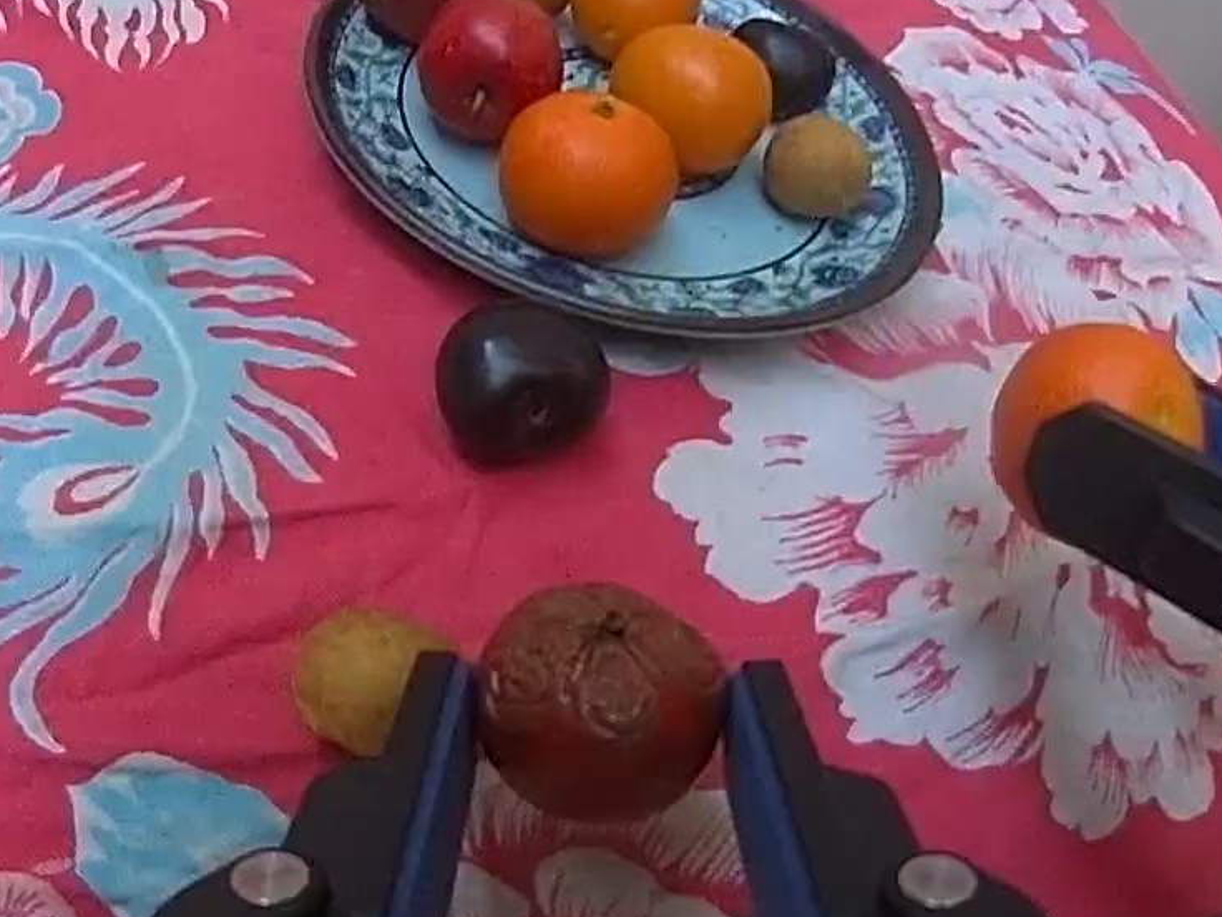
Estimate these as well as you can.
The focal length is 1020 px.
With the wrinkled brown-red fruit seen at (600, 695) as the reference, is the small yellow fruit seen at (351, 671) to its left or right in the image?
(A) right (B) left
=> B
Quick check: is the wrinkled brown-red fruit seen at (600, 695) less than 4.1 cm wide?
(A) Yes (B) No
=> A
